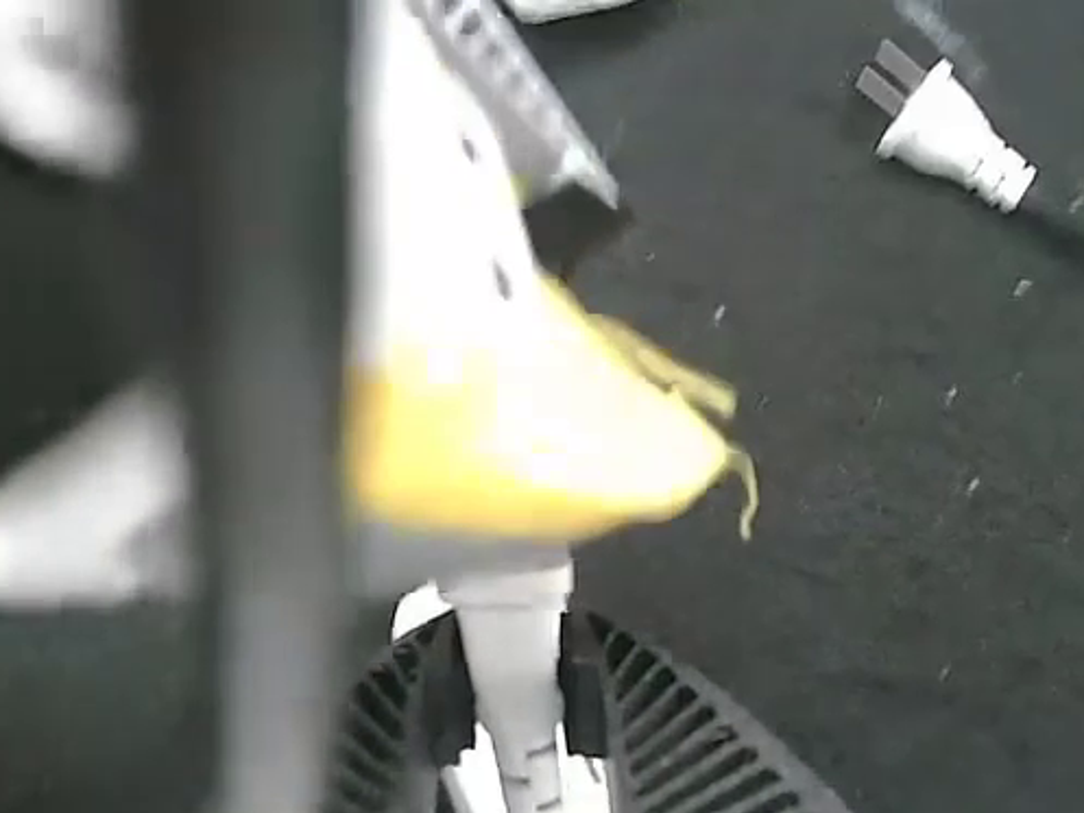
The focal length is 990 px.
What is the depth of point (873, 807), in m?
0.198
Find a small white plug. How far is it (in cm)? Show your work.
Position in the image: (938, 131)
Opposite edges: (856, 83), (1024, 157)
Apparent size = √((1024 − 856)² + (157 − 83)²) = 184 px
Actual size ≈ 4.9 cm
Distance = focal length × actual size / apparent size = 990 × 4.9 / 184 = 26.4 cm
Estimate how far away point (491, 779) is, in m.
0.177
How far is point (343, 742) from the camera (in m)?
0.102
